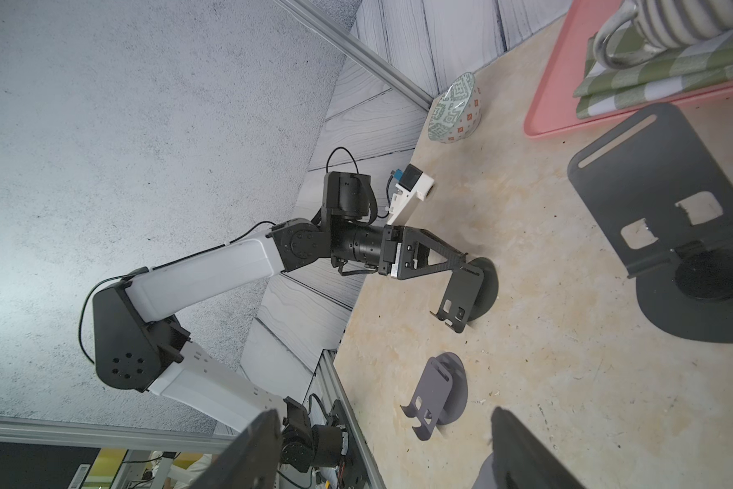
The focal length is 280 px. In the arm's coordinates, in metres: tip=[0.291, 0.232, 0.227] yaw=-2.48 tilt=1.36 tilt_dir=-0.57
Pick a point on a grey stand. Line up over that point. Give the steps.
Grey stand: at (442, 388)
Spot straight below the gripper: (658, 468)
Offset right in the image: about -0.174 m
Offset up in the image: about 0.089 m
Image right, in the arm's axes = (cos(yaw), sin(yaw)) = (cos(-2.48), sin(-2.48)) = (-0.789, -0.614)
Image up, in the arm's axes = (-sin(yaw), cos(yaw)) = (0.614, -0.789)
Move = offset right * image right + offset up * image up = -0.174 * (-0.789, -0.614) + 0.089 * (0.614, -0.789) = (0.192, 0.037) m
Goal = tip + move = (0.291, 0.232) + (0.192, 0.037) = (0.483, 0.269) m
Distance to move = sqrt(0.192^2 + 0.037^2) = 0.196 m
Lined up already (within 0.02 m)? 0.196 >= 0.02, so no
